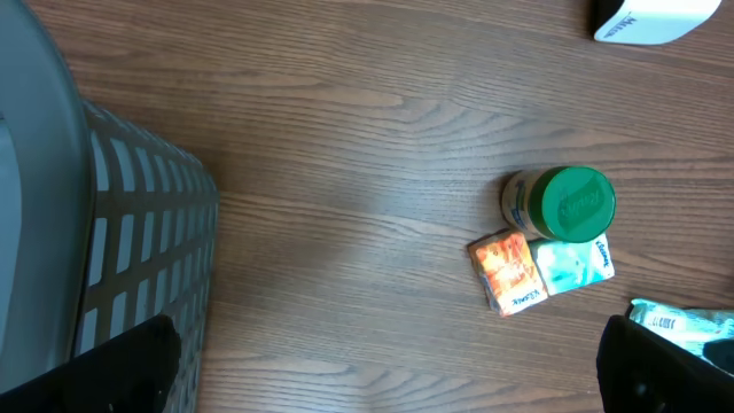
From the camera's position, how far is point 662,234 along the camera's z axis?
40.4 centimetres

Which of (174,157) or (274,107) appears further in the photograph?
(274,107)

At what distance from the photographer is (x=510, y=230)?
0.389 m

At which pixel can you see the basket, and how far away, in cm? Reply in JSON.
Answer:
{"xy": [145, 258], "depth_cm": 18.9}

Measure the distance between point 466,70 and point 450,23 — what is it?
50 millimetres

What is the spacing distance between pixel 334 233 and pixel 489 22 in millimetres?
269

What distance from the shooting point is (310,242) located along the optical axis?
383 mm

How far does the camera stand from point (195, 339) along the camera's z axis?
0.323 meters

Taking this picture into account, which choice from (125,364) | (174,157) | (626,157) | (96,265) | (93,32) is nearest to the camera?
(125,364)

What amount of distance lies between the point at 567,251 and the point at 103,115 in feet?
1.266

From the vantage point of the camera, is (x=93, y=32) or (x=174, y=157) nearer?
(x=174, y=157)

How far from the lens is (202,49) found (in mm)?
366

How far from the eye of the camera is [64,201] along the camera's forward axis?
101 mm

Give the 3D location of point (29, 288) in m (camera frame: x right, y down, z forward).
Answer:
(-0.091, 0.022, 0.099)

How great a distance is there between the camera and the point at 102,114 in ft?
0.559

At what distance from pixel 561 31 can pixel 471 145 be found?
151mm

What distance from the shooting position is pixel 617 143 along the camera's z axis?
0.395m

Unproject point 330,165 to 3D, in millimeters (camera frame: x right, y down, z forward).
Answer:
(-38, -43, 379)
